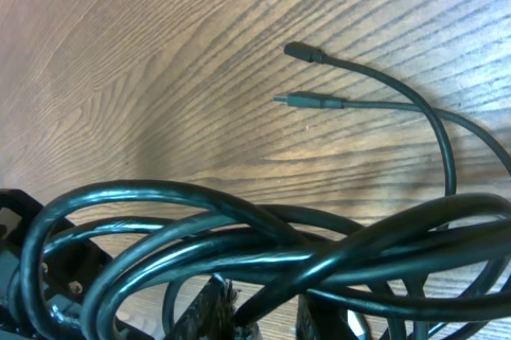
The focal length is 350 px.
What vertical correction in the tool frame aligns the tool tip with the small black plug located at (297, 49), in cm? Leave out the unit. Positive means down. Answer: -4.9
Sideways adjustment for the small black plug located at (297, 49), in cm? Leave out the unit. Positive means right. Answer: 1.7
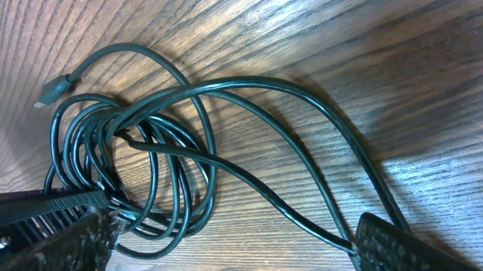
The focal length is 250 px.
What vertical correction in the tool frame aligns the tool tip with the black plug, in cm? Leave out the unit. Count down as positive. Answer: -3.2
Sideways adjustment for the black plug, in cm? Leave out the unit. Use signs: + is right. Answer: -12.6
